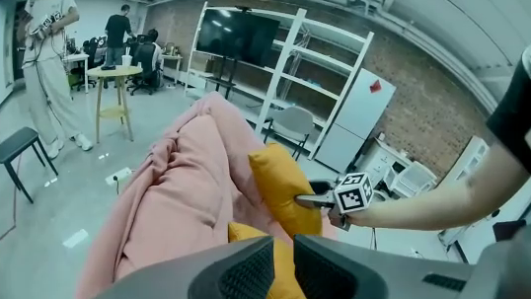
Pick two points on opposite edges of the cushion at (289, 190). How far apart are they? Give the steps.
True span: about 13.7 cm
Edges: (266, 202), (308, 182)
Span in the image = sqrt((308 - 266)^2 + (202 - 182)^2) = 47 px
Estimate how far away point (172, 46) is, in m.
2.52
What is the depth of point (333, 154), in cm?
214.3
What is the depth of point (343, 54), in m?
1.97
